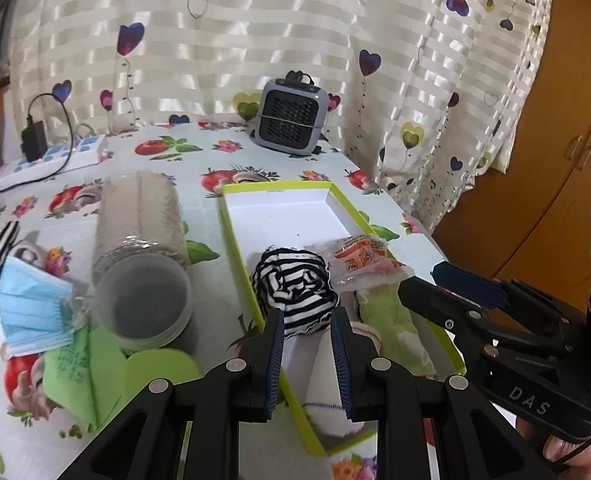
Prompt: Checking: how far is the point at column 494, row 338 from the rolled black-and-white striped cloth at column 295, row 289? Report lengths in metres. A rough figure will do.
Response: 0.15 m

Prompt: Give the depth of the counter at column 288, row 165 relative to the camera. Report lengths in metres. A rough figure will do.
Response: Somewhere near 0.43 m.

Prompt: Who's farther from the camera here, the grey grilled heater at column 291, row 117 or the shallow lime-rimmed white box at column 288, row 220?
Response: My answer is the grey grilled heater.

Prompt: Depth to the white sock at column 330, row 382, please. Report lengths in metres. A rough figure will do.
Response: Roughly 0.14 m from the viewpoint.

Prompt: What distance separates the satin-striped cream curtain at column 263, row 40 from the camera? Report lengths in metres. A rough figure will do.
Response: It's 0.40 m away.

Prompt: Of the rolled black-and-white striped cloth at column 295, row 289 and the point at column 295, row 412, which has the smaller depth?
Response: The nearer one is the point at column 295, row 412.

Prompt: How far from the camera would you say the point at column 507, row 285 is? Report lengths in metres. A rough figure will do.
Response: Looks like 0.13 m.

